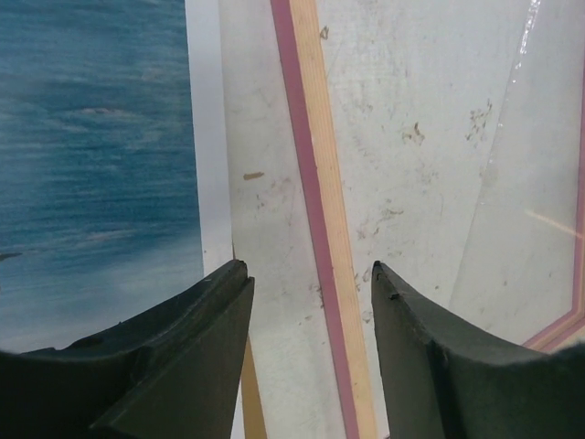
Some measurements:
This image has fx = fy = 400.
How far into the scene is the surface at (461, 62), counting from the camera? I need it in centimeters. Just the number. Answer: 28.3
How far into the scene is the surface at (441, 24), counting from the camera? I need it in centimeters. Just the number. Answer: 26.8
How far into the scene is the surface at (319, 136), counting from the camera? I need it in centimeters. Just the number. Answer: 24.3
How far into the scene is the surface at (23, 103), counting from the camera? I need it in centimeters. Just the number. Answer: 17.3
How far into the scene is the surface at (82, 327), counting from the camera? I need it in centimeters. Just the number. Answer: 20.2
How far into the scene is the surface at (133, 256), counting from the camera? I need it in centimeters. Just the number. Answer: 20.5
